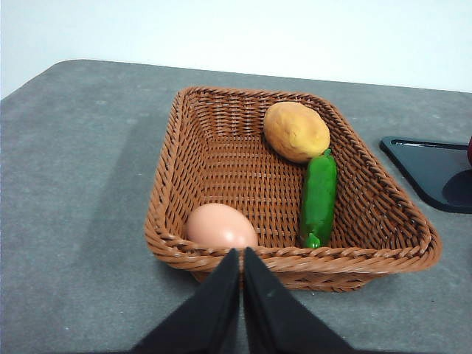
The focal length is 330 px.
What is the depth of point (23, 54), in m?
0.647
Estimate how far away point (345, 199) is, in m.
0.311
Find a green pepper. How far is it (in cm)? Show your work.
Location: (318, 197)
Opposite edges: (302, 196), (334, 200)
Size in pixels = sqrt((334 - 302)^2 + (200 - 196)^2) = 32 px
True size: about 2.9 cm
Distance from the camera = focal length * true size / size in pixels = 330 * 2.9 / 32 = 29.9 cm
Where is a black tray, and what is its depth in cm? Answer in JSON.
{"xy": [436, 169], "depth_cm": 43.2}
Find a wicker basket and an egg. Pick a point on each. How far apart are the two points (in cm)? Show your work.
Wicker basket: pixel (217, 160), depth: about 39.0 cm
Egg: pixel (215, 224), depth: about 23.9 cm
Difference in the image plane: about 5.5 cm
Depth difference = 39.0 - 23.9 = 15.1 cm
Total distance = sqrt(difference in the image plane^2 + depth difference^2) = sqrt(5.5^2 + 15.1^2) = 16.1 cm
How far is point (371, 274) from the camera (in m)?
0.225
